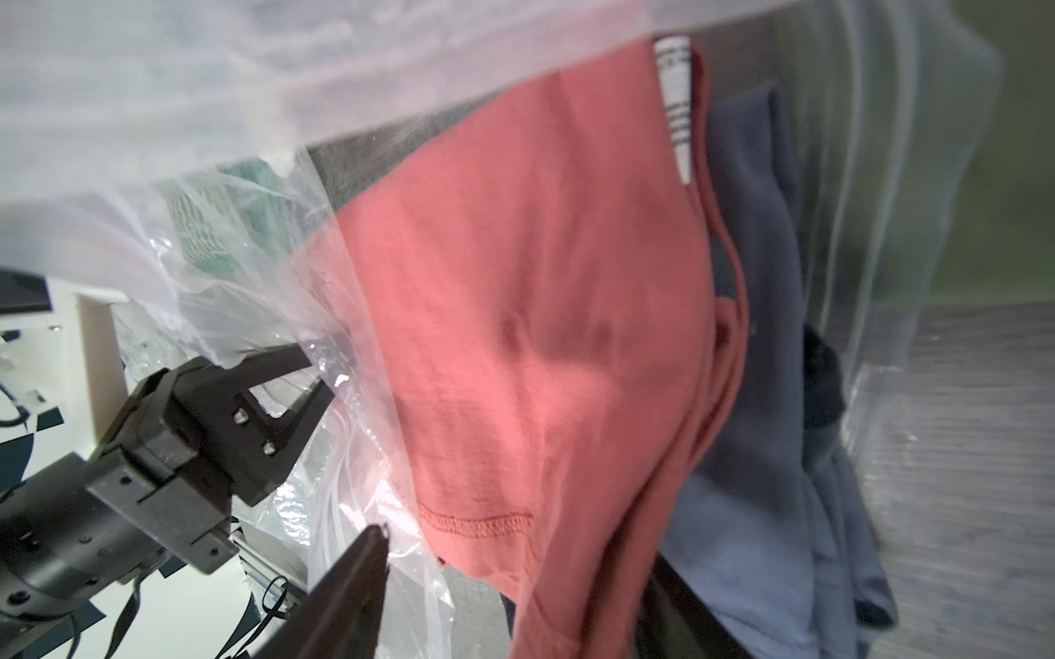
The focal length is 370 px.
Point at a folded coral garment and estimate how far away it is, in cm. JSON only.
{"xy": [542, 313], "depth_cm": 11.3}
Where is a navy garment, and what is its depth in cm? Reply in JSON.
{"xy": [760, 353], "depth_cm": 9.7}
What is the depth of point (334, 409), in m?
0.203
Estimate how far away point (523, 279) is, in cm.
11.8
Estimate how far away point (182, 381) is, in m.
0.166
